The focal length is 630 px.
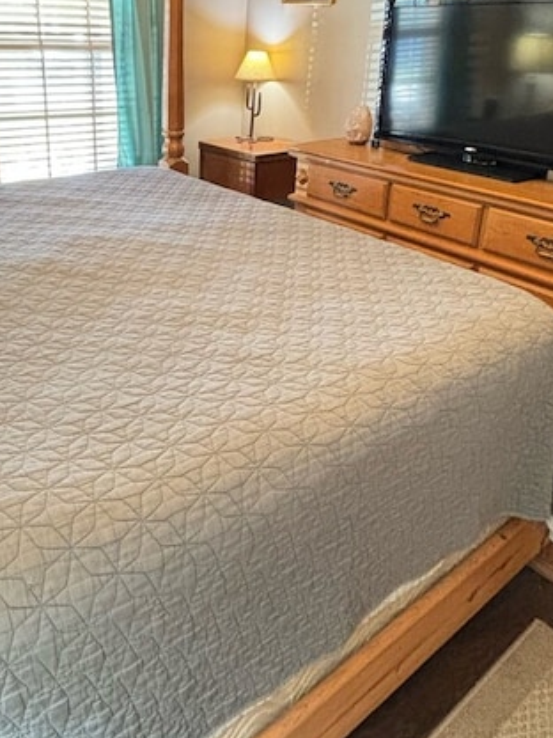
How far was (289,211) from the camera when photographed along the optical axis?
2152 millimetres

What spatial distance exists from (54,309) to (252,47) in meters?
3.01

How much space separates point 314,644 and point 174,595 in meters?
0.37

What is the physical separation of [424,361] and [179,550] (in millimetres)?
608

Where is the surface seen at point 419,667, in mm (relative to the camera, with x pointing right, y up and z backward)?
(305, -645, -1648)

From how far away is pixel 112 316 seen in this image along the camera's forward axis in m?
1.39

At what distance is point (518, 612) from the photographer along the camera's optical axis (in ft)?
6.04

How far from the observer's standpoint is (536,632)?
1796mm

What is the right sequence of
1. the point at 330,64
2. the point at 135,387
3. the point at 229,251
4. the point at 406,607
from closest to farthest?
the point at 135,387 → the point at 406,607 → the point at 229,251 → the point at 330,64

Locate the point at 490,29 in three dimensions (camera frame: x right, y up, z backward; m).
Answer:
(0.82, 1.31, -2.31)

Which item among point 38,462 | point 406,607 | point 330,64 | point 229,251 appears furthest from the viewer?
point 330,64

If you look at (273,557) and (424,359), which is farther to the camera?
(424,359)

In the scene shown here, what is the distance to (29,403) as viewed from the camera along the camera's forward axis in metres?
1.07

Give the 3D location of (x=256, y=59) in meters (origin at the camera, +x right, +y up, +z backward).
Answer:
(-0.11, 1.81, -3.39)

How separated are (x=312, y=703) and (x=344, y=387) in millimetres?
557

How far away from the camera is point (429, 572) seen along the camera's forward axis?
56.3 inches

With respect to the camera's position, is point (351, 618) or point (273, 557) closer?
point (273, 557)

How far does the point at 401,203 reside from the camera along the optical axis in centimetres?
251

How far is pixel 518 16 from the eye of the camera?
2.22 metres

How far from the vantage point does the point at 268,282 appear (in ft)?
5.23

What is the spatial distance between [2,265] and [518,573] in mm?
1628

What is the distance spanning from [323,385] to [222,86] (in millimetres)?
3198

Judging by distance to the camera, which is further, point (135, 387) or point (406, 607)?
point (406, 607)
